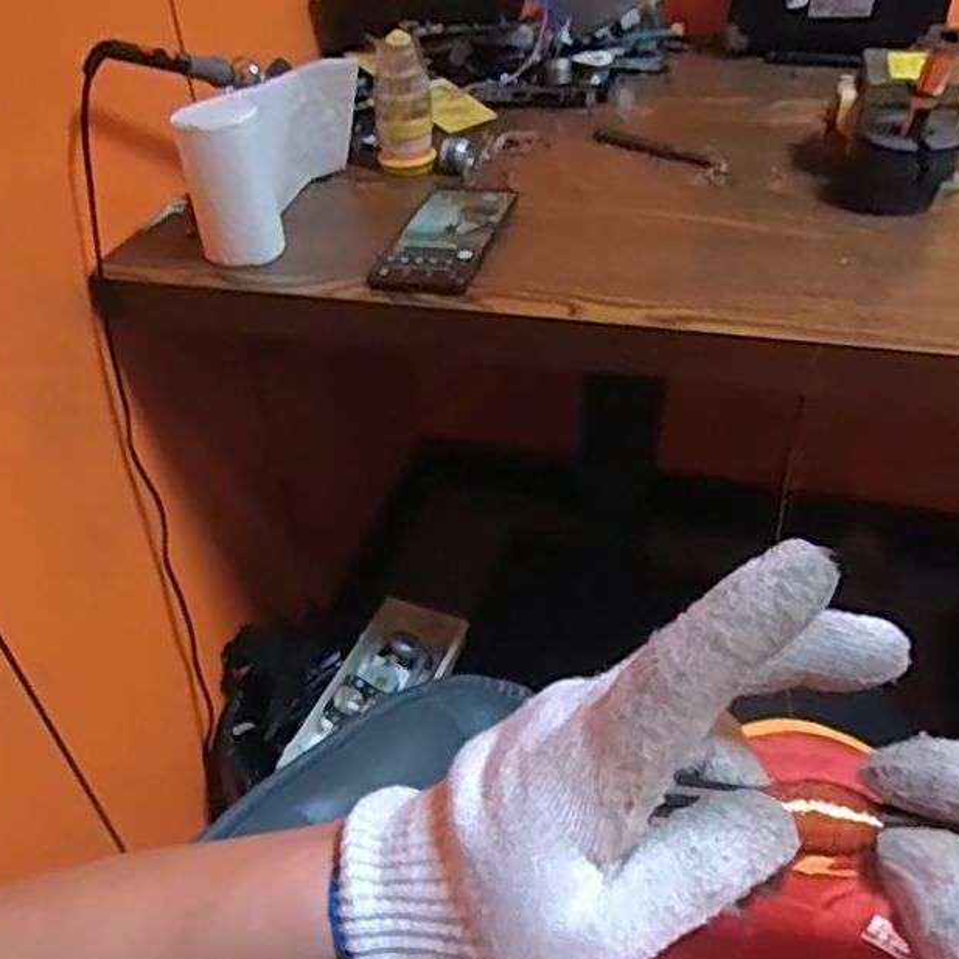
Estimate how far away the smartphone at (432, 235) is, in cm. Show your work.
Edges: (369, 284), (515, 194)
True size across the view: about 12.9 cm
Apparent size = sqrt((515 - 369)^2 + (284 - 194)^2) = 172 px
Focal length: about 890 px
Distance = focal length * true size / apparent size = 890 * 12.9 / 172 = 66.8 cm
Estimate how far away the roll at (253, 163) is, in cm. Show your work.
Edges: (264, 80), (263, 265)
True size across the view: about 14.2 cm
Apparent size = sqrt((264 - 263)^2 + (265 - 80)^2) = 185 px
Distance = focal length * true size / apparent size = 890 * 14.2 / 185 = 68.3 cm
